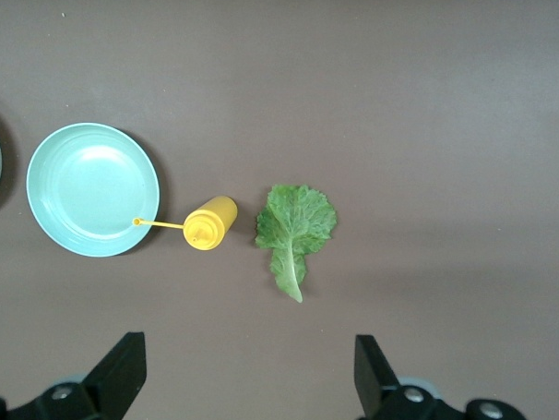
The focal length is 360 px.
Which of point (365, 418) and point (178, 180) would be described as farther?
point (178, 180)

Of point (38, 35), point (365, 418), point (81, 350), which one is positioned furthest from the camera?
point (81, 350)

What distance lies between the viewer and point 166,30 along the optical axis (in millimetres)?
508

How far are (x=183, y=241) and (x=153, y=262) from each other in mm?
60

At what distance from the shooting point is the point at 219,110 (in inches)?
20.63

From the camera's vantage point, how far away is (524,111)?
516 millimetres

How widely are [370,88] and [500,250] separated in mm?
320

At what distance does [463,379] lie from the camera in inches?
22.99

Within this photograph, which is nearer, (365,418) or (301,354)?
(365,418)

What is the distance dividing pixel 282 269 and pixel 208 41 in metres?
0.348

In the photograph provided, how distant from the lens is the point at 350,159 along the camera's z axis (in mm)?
532

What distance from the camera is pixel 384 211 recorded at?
54.3 cm

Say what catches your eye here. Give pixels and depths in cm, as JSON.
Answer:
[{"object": "leaf", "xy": [295, 225], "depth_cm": 52.8}]

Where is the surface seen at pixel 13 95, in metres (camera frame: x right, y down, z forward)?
(-0.397, -0.171, 0.526)

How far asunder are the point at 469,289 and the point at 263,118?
416mm

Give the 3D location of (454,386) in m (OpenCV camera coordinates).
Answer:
(0.290, 0.292, 0.586)

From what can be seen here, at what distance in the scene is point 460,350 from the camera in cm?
57.6

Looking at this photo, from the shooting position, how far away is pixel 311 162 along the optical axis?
0.534 meters
